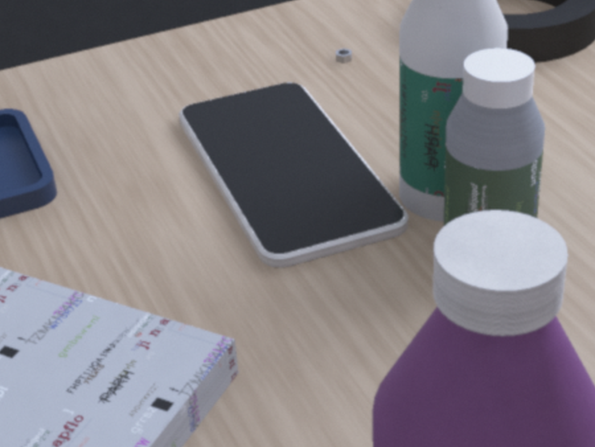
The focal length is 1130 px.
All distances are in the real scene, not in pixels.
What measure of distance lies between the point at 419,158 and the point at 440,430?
0.292 metres

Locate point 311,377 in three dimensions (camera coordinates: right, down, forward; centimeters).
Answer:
(0.6, 6.5, 47.6)

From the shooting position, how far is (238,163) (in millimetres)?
598

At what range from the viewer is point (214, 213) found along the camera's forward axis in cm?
57.6

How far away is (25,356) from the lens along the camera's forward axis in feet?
1.527

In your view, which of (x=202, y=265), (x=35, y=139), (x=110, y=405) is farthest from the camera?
(x=35, y=139)

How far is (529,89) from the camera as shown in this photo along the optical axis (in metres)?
0.481

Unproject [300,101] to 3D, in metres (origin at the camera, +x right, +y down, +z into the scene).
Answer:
(0.002, -0.070, 0.648)

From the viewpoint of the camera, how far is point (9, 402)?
0.444 metres

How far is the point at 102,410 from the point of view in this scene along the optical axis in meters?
0.438

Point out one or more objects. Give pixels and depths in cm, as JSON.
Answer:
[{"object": "bottle", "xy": [495, 138], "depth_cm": 48.3}, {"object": "phone", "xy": [290, 175], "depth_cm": 58.7}]

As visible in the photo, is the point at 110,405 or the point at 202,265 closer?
the point at 110,405

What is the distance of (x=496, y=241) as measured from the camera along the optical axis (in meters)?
0.259

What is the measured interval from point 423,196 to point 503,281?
31.1 centimetres

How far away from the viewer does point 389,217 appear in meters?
0.552

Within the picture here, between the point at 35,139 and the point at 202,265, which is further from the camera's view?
the point at 35,139

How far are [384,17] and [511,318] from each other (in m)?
0.524

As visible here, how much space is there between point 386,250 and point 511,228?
282 millimetres
